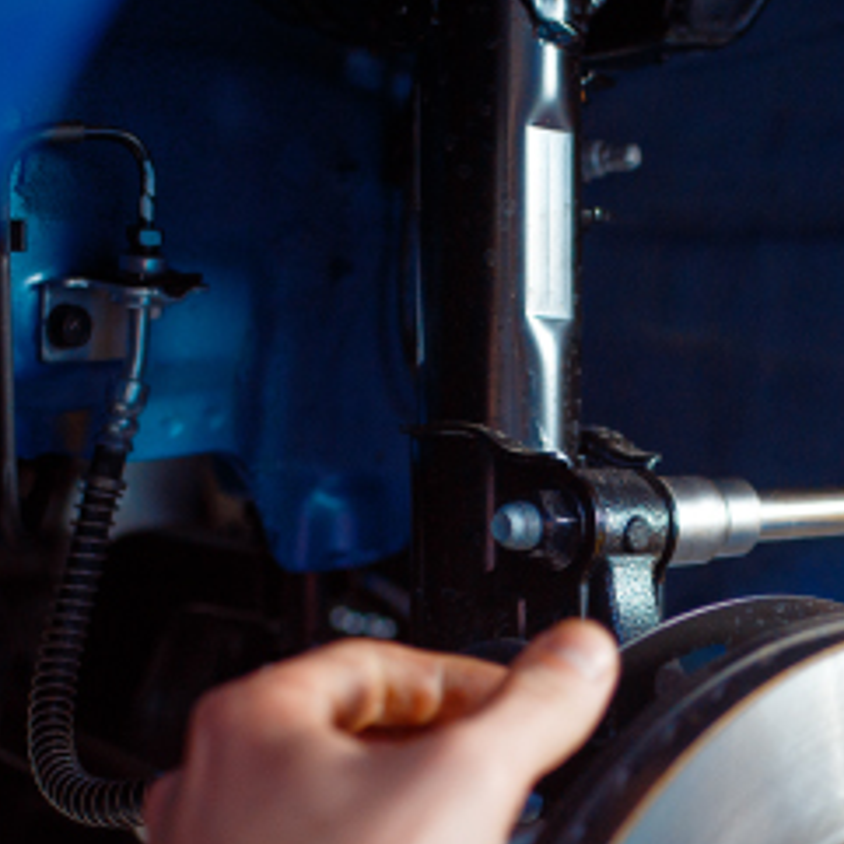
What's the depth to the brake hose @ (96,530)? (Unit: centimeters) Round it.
73 centimeters
